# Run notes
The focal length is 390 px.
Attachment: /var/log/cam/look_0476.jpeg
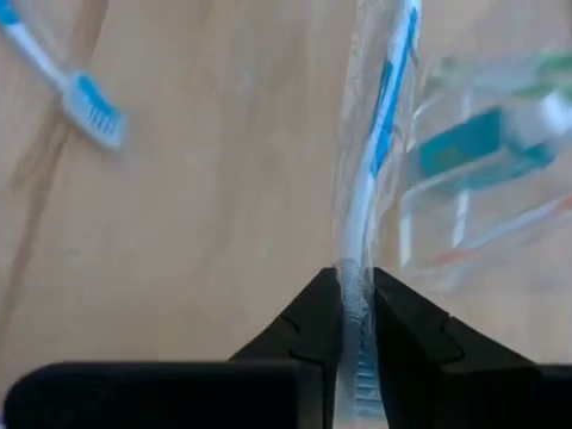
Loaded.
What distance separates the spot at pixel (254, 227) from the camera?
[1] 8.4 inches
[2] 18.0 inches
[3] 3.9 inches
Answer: [1]
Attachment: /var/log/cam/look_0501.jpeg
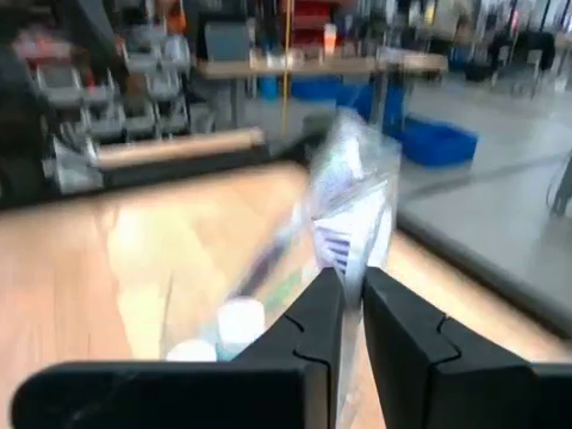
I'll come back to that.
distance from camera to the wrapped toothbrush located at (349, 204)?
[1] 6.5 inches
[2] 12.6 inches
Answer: [1]
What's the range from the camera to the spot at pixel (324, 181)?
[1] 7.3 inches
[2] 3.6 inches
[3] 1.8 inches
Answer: [1]
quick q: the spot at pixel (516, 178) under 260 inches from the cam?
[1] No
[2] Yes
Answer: [2]
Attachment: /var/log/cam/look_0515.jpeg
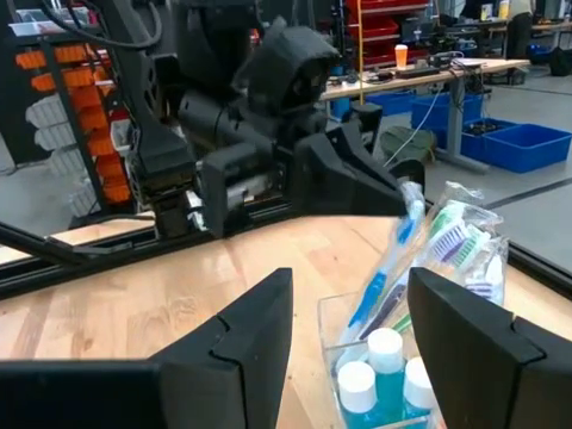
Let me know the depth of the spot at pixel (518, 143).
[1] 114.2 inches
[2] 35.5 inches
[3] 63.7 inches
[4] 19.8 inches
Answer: [1]
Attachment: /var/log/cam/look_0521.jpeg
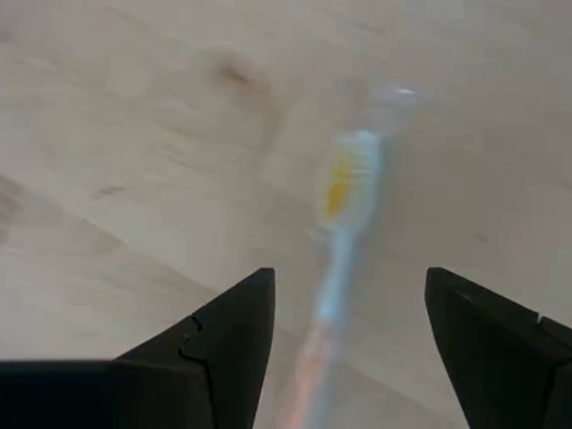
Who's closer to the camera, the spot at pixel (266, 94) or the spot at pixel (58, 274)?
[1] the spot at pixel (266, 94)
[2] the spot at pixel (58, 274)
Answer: [1]
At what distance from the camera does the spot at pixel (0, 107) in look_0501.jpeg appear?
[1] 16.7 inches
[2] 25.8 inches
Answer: [1]
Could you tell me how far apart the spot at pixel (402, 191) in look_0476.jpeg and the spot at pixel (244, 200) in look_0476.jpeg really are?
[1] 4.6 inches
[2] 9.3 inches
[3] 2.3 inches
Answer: [1]
